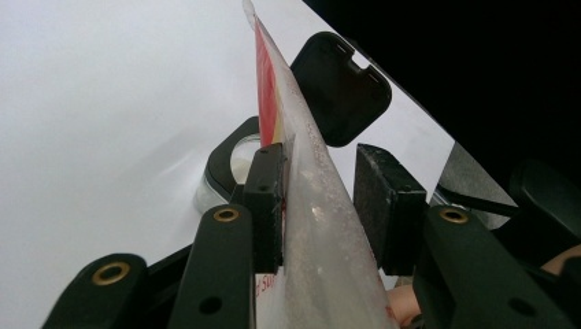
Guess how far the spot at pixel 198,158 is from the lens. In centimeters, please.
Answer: 29.3 centimeters
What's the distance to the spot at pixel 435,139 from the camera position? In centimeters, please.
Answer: 44.7 centimeters
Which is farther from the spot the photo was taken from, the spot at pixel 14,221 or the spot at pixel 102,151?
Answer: the spot at pixel 102,151
